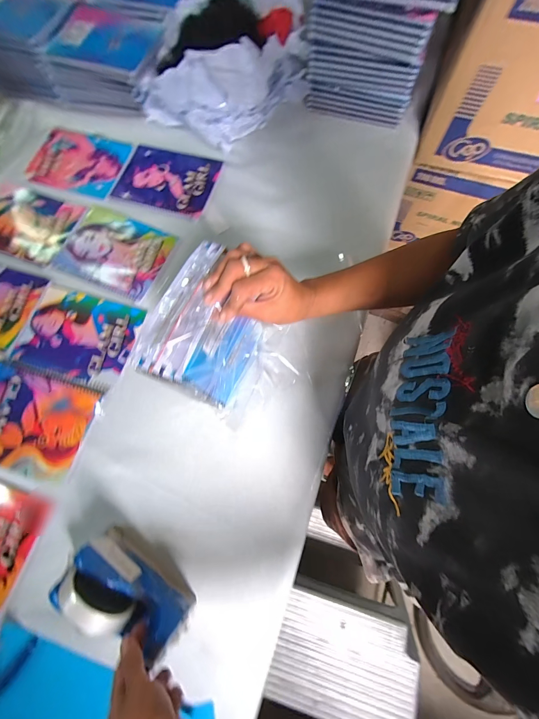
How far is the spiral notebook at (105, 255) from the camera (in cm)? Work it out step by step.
Edges: (70, 234), (159, 271)
True span ≈ 18.1 cm
Span in pixels = √((159 − 70)² + (271 − 234)²) = 96 px
Focal length ≈ 290 px
Distance from the camera = focal length × true span ÷ span in pixels = 290 × 18.1 ÷ 96 = 54.7 cm
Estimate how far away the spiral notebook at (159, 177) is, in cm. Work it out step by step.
Edges: (124, 169), (212, 190)
True span ≈ 18.2 cm
Span in pixels = √((212 − 124)² + (190 − 169)²) = 90 px
Distance from the camera = focal length × true span ÷ span in pixels = 290 × 18.2 ÷ 90 = 58.6 cm
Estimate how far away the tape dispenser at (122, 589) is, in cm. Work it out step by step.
Edges: (74, 554), (184, 624)
True span ≈ 15.8 cm
Span in pixels = √((184 − 74)² + (624 − 554)²) = 130 px
Distance from the camera = focal length × true span ÷ span in pixels = 290 × 15.8 ÷ 130 = 35.2 cm
